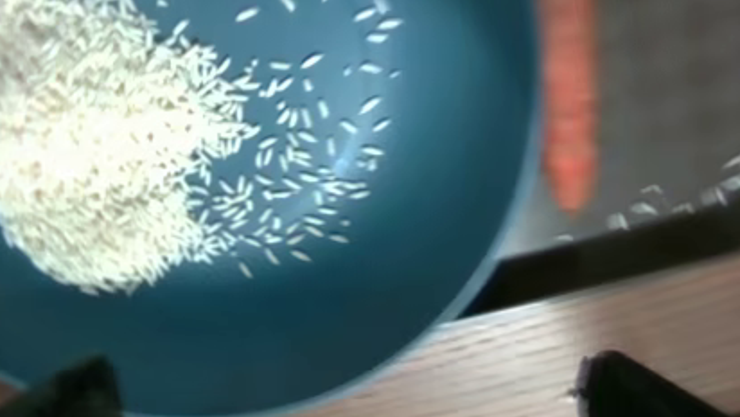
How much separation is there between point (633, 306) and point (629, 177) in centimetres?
5.7

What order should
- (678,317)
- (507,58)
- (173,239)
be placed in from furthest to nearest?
(678,317), (173,239), (507,58)

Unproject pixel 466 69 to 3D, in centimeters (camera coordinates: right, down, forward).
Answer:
(3.0, -4.3, 18.0)

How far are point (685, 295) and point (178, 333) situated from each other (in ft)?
0.633

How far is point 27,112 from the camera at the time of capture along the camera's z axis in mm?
185

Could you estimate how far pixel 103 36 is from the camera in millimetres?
180

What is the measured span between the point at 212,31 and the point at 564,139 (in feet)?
0.400

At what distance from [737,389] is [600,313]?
74mm

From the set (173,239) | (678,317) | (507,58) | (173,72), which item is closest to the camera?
(507,58)

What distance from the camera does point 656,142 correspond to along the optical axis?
204 millimetres

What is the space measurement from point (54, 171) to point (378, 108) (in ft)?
0.374

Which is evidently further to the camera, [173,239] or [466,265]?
[173,239]

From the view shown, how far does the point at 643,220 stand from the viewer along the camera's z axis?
216 millimetres

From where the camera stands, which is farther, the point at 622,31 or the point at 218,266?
the point at 218,266

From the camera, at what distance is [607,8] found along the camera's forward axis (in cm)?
18.4

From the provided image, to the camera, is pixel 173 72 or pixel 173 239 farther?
pixel 173 239

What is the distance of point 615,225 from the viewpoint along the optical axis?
217 mm

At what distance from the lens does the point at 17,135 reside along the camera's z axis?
0.189 meters

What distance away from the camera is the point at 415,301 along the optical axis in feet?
0.616

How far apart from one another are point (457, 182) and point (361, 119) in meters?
0.038

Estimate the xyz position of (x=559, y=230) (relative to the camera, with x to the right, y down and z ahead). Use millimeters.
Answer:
(69, 8, 217)

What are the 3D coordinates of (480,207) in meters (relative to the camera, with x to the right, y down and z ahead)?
(0.034, 0.000, 0.182)

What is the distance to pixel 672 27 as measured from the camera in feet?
0.614
